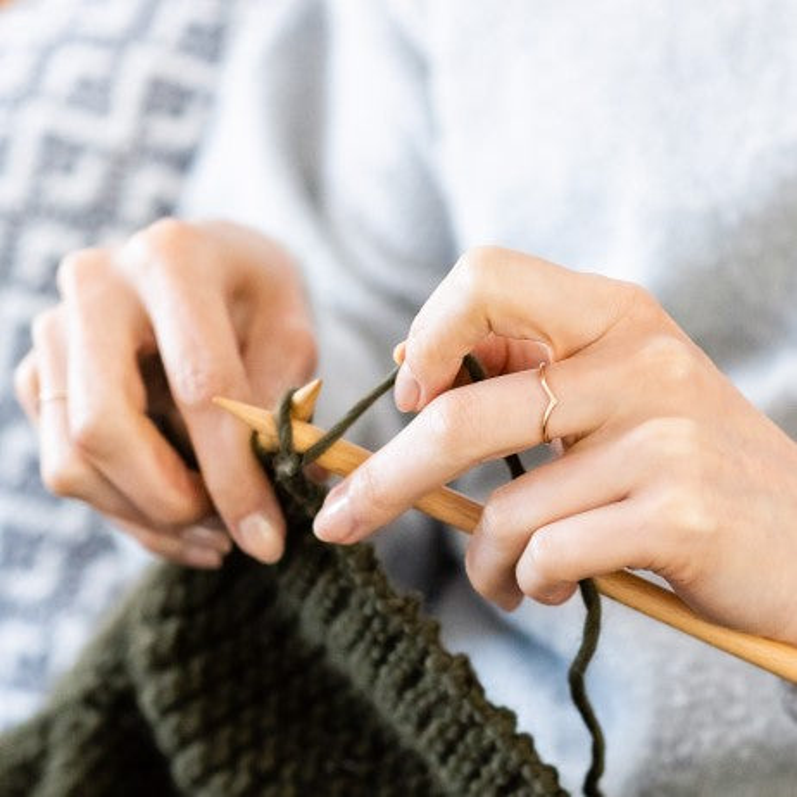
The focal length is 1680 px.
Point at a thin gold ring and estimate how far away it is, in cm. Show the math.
Location: (549, 406)
Edge pixels: (544, 363), (547, 444)
Apparent size = √((547 - 544)² + (444 - 363)²) = 81 px
Physical size ≈ 1.8 cm
Distance from the camera = focal length × physical size / apparent size = 1680 × 1.8 / 81 = 37.3 cm
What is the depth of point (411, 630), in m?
0.420
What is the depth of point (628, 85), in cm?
48.4
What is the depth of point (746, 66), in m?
0.469
